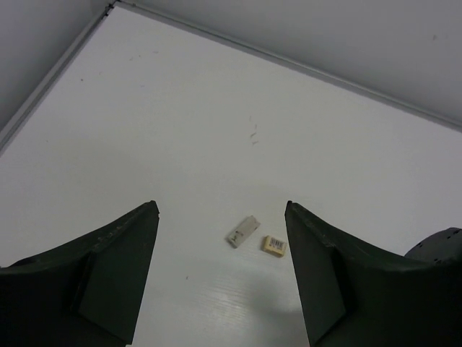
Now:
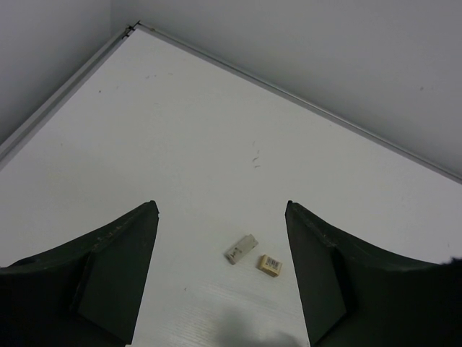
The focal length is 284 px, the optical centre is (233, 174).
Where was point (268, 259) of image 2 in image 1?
[271, 240]
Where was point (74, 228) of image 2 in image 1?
[69, 225]
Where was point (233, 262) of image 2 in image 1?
[235, 246]
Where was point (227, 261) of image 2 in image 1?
[229, 245]
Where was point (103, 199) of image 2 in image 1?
[96, 193]
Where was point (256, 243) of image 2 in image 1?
[258, 224]
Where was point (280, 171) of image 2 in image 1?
[281, 146]
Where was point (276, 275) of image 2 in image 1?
[281, 255]
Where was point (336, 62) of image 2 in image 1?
[335, 19]
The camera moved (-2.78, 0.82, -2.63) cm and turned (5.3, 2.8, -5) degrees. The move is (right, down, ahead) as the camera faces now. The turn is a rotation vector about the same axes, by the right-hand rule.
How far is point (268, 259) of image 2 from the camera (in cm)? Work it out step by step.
In image 1: (271, 240)
Lens distortion: small
With the camera's turn undone = (271, 240) rotated by (-5.3, -2.8, 5) degrees = (251, 271)
Disparity in x = 251 - 268 = -17 px
Pixels from centre = 251 - 233 = 18 px
Depth = (focal length × move right - pixels from centre × move ahead) / disparity = (284 × (-2.78) - 18 × (-2.63)) / (-17) = (-789.52 - (-47.34)) / (-17) = -742.18 / (-17) = 43.7 cm
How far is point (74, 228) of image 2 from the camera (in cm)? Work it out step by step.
In image 1: (69, 225)
Lens distortion: small
With the camera's turn undone = (69, 225) rotated by (-5.3, -2.8, 5) degrees = (41, 239)
Disparity in x = 41 - 74 = -33 px
Pixels from centre = 41 - 233 = -192 px
Depth = (focal length × move right - pixels from centre × move ahead) / disparity = (284 × (-2.78) - (-192) × (-2.63)) / (-33) = (-789.52 - 504.96) / (-33) = -1294.48 / (-33) = 39.2 cm
